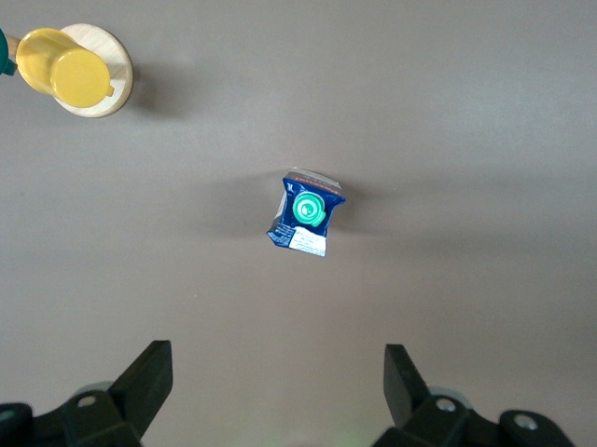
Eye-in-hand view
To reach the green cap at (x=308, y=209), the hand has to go right.
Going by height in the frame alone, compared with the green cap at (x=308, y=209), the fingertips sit lower.
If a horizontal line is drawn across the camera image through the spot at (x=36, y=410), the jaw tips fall above it.
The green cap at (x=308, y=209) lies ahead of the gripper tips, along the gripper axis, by 21.6 centimetres.
